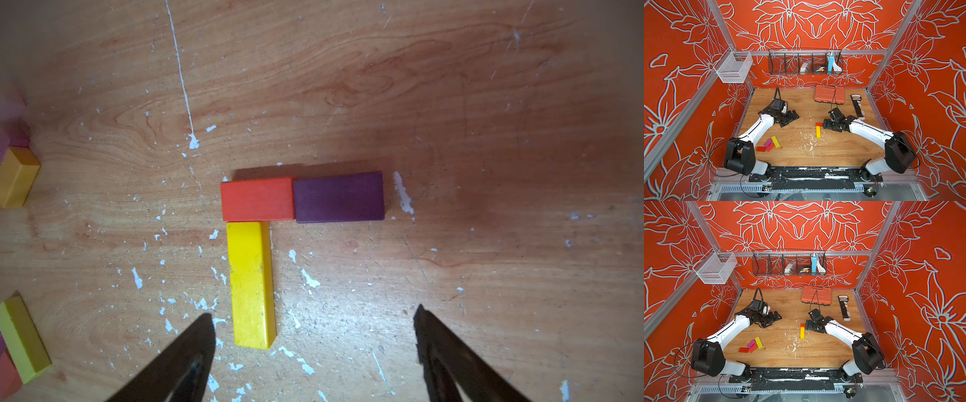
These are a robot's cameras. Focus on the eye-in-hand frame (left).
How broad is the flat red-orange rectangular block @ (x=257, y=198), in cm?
about 3 cm

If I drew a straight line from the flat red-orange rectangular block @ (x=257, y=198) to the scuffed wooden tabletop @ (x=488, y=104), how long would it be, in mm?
about 159 mm

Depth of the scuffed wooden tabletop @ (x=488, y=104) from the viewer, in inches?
about 5 in

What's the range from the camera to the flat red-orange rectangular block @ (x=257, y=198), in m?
about 0.17 m

